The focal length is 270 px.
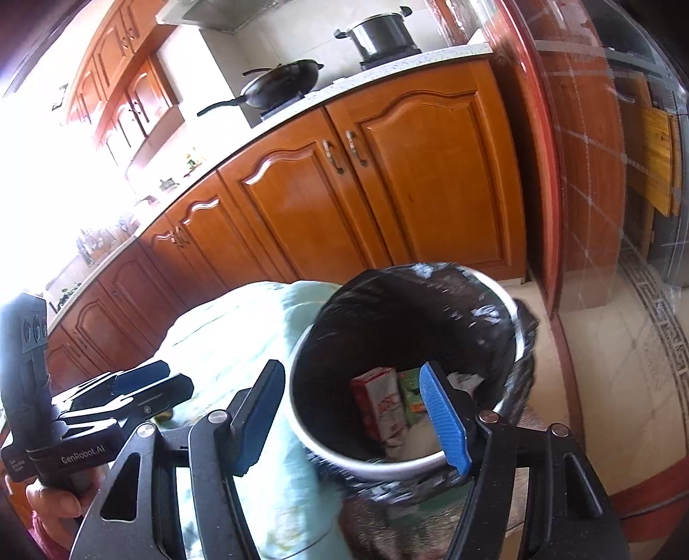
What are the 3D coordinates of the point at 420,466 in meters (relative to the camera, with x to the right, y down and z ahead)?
(0.040, 0.097, 0.125)

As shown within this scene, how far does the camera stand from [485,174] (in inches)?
23.49

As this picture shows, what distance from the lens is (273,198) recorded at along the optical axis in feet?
2.703

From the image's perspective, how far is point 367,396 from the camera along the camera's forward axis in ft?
0.951

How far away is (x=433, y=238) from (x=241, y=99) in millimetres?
880

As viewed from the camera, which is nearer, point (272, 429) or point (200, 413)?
point (272, 429)

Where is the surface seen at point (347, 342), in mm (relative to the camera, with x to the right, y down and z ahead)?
(-2, 50, 282)

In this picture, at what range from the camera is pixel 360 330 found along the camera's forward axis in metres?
0.286

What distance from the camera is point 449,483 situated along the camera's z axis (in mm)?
116

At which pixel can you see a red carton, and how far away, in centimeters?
[379,400], 29.5 centimeters

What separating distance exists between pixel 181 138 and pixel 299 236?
130.1 cm

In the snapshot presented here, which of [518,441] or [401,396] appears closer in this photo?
[518,441]

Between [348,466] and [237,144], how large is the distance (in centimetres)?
88.0

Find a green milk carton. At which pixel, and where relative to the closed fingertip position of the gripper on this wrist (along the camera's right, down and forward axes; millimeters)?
(411,394), offset (77, 90, 188)

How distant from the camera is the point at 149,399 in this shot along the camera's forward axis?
12.5cm

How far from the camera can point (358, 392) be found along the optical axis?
0.294 meters

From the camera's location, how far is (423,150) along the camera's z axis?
1.984 ft

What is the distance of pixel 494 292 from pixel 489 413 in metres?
0.152

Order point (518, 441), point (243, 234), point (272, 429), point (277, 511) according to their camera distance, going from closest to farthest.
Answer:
point (518, 441) → point (277, 511) → point (272, 429) → point (243, 234)

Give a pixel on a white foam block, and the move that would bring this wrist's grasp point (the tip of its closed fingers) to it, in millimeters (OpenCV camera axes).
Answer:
(417, 441), offset (84, 145, 159)

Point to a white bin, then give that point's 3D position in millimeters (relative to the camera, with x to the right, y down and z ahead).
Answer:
(401, 467), at (30, 99, 129)
